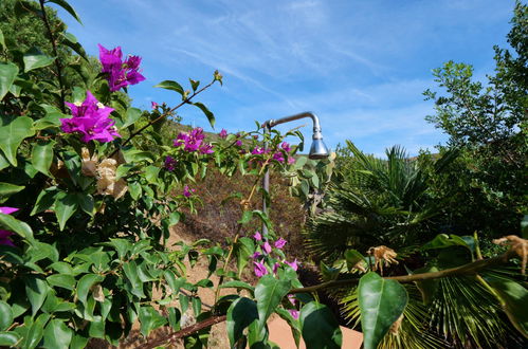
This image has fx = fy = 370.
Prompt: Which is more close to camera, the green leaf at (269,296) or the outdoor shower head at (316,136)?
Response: the green leaf

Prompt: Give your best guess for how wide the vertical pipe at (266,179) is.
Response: 0.1 feet

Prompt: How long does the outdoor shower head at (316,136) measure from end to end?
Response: 0.9 feet

